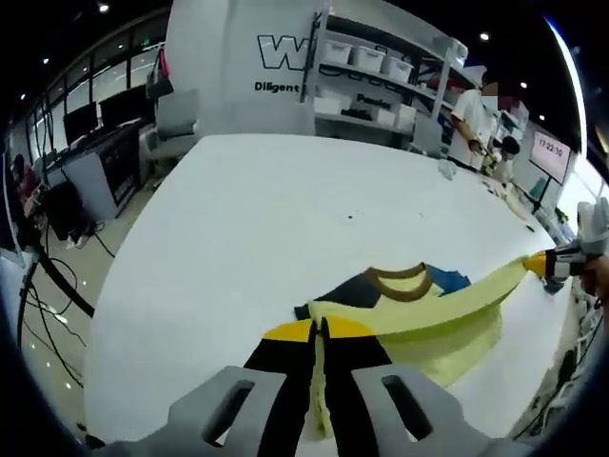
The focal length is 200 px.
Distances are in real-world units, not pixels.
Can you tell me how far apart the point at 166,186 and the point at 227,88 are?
6.971 ft

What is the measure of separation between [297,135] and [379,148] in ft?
1.341

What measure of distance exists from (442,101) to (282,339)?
283.6cm

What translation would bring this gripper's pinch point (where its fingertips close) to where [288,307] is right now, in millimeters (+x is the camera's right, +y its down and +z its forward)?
(-25, 56, 134)

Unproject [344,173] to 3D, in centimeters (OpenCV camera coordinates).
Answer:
(10.9, -16.6, 59.5)

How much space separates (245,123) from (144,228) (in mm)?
750

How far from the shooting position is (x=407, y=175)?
689 mm

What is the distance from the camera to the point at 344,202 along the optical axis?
1.546ft

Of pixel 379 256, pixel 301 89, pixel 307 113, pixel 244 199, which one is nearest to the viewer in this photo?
pixel 379 256

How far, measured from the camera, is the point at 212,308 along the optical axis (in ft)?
0.770

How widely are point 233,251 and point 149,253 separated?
0.165 m

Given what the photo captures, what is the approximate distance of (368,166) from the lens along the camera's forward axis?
0.679 meters

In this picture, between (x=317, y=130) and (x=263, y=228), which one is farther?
(x=317, y=130)

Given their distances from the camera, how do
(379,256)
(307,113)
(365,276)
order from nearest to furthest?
(365,276) → (379,256) → (307,113)

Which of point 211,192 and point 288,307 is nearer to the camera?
point 288,307

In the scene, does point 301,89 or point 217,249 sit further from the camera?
point 301,89

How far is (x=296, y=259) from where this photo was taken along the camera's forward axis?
1.059ft

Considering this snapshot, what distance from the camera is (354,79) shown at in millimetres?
2039

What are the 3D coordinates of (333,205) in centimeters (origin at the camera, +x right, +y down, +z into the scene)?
(5.5, -5.3, 45.6)

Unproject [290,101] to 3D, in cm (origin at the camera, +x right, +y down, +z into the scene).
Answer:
(-22.7, -155.5, 212.4)

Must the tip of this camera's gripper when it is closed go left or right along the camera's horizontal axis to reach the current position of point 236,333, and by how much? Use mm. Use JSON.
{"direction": "left", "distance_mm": 88}

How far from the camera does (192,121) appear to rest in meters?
1.557

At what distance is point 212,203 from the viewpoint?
0.404m

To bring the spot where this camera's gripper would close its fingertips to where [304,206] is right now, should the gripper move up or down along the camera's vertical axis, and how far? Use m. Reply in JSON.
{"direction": "up", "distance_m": 0.098}

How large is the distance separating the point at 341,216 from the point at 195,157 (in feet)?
1.736

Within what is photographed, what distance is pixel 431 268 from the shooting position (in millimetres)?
339

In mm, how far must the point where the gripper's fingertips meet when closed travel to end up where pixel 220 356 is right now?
159
